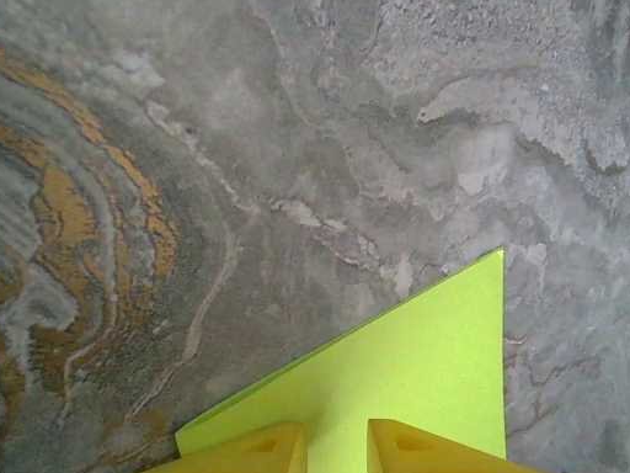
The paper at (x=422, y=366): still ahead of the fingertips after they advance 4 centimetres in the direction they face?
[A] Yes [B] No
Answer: B
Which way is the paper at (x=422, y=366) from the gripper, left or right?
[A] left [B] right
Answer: B
